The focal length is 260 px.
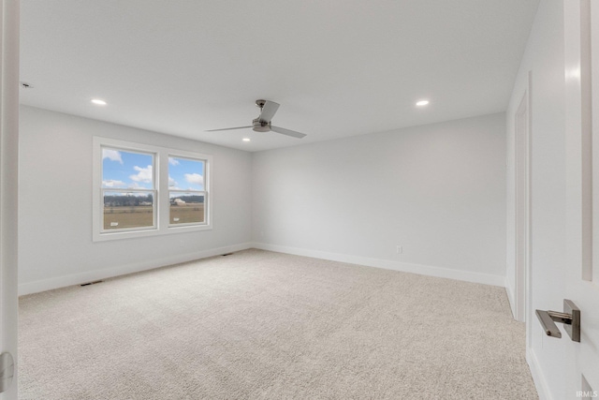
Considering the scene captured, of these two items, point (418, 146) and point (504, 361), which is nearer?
point (504, 361)

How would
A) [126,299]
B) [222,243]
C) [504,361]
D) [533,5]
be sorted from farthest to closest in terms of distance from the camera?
[222,243]
[126,299]
[504,361]
[533,5]

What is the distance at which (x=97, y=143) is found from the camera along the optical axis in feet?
13.6

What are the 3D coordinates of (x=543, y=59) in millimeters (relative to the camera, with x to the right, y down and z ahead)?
(1473, -848, 1591)

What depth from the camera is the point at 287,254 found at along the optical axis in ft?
19.7

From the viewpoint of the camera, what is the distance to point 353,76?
8.72ft

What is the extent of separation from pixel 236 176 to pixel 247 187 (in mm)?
451

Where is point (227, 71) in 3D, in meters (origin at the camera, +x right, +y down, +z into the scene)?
(-0.70, -1.25, 2.56)

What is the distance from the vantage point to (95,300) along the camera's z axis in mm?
3301

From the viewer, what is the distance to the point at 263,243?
21.6 feet

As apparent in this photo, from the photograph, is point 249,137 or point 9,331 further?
point 249,137

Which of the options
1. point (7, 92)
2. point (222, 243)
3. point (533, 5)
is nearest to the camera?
point (7, 92)

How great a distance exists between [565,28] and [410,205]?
4.02 m

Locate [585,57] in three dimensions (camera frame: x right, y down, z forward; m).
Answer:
(0.68, -0.34, 0.62)

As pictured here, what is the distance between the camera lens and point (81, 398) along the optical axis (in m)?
1.70

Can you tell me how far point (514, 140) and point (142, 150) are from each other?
5375 millimetres

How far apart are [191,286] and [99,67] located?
2.84m

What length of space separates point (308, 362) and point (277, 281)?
79.7 inches

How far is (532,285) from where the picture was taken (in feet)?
6.20

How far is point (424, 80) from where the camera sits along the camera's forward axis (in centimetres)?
273

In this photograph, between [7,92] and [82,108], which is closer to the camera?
[7,92]

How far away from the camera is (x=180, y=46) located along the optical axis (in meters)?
2.15

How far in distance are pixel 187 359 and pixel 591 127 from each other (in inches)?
102
